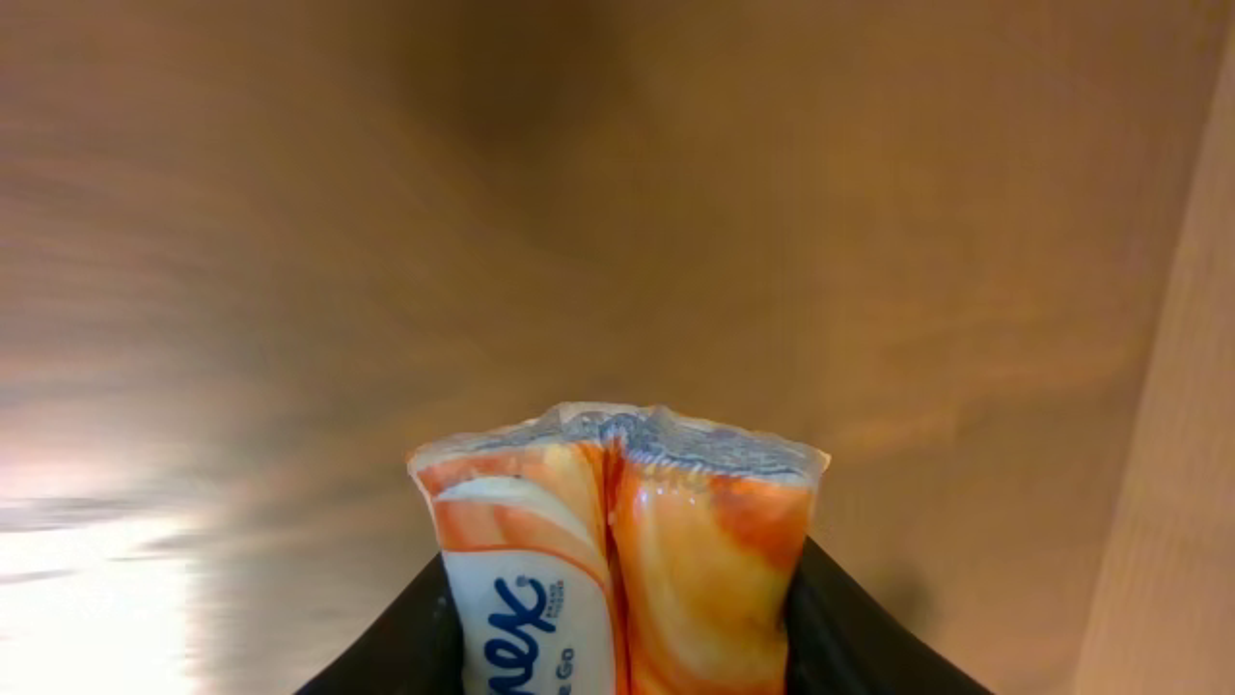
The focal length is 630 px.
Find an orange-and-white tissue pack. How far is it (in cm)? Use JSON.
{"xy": [620, 510], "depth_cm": 7.5}
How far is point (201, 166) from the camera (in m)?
0.164
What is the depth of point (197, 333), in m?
0.171
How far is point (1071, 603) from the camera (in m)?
0.421
